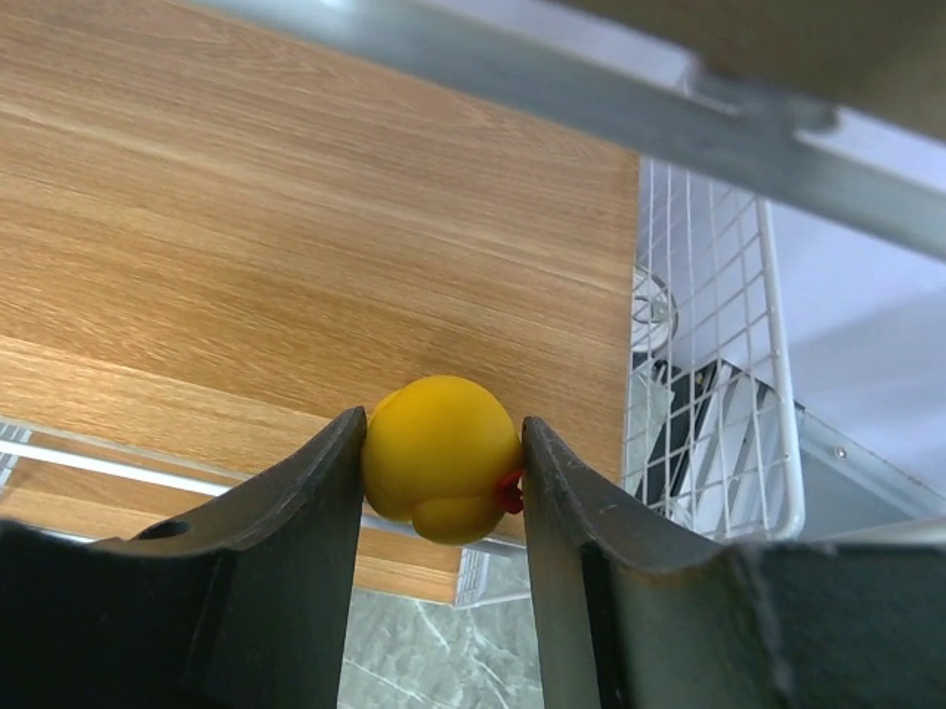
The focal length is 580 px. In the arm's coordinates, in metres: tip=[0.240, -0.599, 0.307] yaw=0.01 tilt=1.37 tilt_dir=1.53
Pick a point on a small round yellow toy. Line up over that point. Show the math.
Small round yellow toy: at (441, 454)
Spot straight below the gripper: (447, 426)
Gap right in the image ≈ -0.004 m
Gap up in the image ≈ -0.012 m
Image right, in the arm's axes = (cos(yaw), sin(yaw)) = (cos(0.01), sin(0.01)) = (1.000, 0.010)
Image up, in the arm's axes = (-sin(yaw), cos(yaw)) = (-0.010, 1.000)
Move = gap right × image right + gap up × image up = -0.004 × (1.000, 0.010) + (-0.012) × (-0.010, 1.000) = (-0.004, -0.012) m
Goal = tip + move = (0.240, -0.599) + (-0.004, -0.012) = (0.236, -0.611) m
Length of the move = √((-0.004)² + (-0.012)²) = 0.013 m
Lined up already (within 0.02 m)? 0.013 < 0.02, so yes
